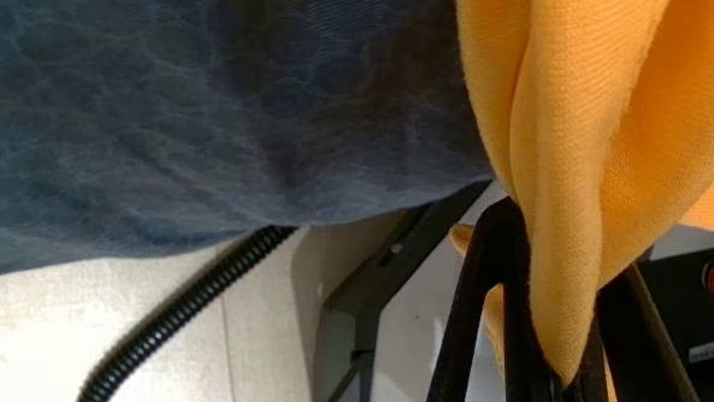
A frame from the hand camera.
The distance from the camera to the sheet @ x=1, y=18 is 8.8 cm.
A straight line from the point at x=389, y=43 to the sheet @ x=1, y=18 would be 4.2 cm long.
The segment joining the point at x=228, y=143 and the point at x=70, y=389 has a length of 61.3 cm.
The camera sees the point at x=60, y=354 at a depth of 65.7 cm.
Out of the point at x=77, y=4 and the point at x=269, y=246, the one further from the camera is the point at x=269, y=246.
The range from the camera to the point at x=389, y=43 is 10.0 cm.
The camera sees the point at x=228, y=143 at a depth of 11.1 cm.
